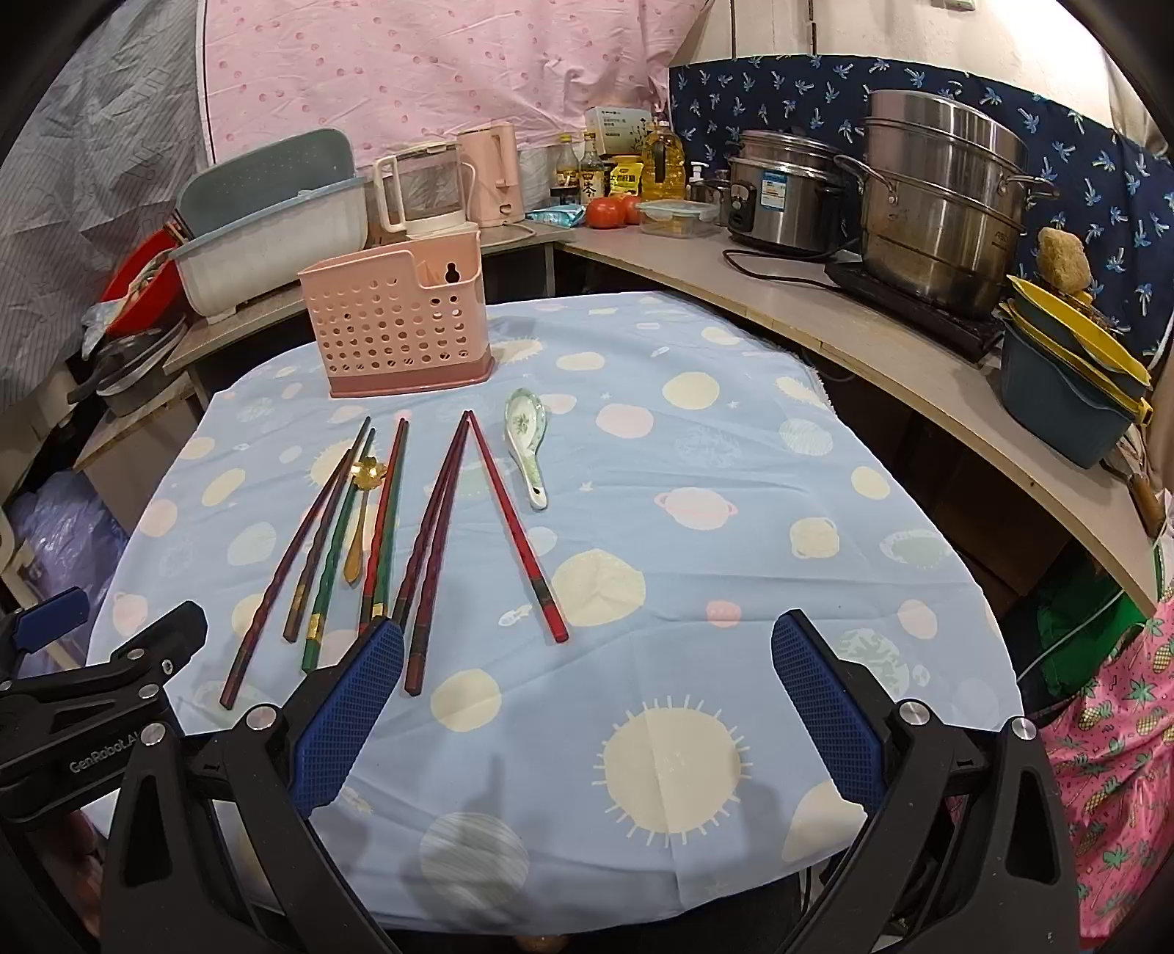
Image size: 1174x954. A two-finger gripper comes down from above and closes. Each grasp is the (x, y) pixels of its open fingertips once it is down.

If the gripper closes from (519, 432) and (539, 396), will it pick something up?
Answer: No

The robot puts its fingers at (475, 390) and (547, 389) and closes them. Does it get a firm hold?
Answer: No

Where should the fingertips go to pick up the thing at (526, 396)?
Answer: [[487, 438], [557, 408]]

